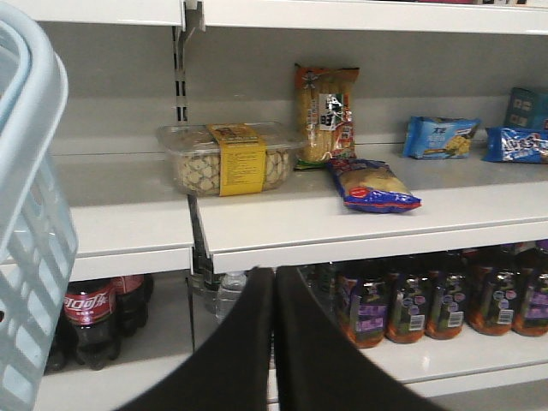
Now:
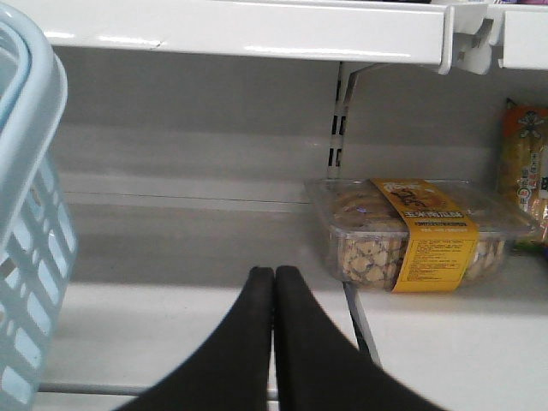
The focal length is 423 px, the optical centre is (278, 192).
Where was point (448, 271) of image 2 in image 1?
[252, 175]
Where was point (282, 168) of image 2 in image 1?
[141, 124]
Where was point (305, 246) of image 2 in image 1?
[161, 178]
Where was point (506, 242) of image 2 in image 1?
[289, 155]
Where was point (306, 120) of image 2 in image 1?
[154, 85]
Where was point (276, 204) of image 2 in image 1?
[140, 154]
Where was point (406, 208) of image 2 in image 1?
[222, 136]
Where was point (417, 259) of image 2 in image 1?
[230, 168]
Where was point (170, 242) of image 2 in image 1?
hidden
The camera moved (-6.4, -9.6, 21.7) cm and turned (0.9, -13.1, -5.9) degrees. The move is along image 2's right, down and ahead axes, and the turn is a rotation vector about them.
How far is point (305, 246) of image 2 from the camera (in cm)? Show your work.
Match in image 1: (161, 178)
Lens distortion: small
With the camera's turn undone = (161, 178) rotated by (-0.9, 13.1, 5.9) degrees = (262, 178)
Shift in y = 178 - 246 = -68 px
Pixels from centre = 178 - 192 = -14 px
Depth = (focal length * move down - pixels from centre * move ahead) / shift = (423 * (-9.6) - (-14) * 21.7) / (-68) = (-4060.8 - (-303.8)) / (-68) = -3757 / (-68) = 55.2 cm
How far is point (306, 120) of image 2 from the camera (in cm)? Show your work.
Match in image 1: (154, 85)
Lens distortion: small
With the camera's turn undone = (154, 85) rotated by (-0.9, 13.1, 5.9) degrees = (265, 89)
Shift in x = 265 - 306 = -41 px
Pixels from centre = 265 - 278 = -13 px
Depth = (focal length * move right - pixels from centre * move ahead) / shift = (423 * (-6.4) - (-13) * 21.7) / (-41) = (-2707.2 - (-282.1)) / (-41) = -2425.1 / (-41) = 59.1 cm
